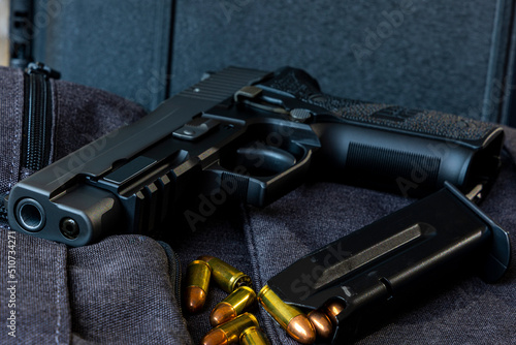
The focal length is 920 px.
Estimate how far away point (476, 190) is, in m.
0.46
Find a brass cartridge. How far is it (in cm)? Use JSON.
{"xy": [196, 285], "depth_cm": 39.4}
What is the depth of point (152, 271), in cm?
37.5
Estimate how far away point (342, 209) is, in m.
0.46
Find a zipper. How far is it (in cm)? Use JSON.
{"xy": [37, 116], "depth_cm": 45.4}
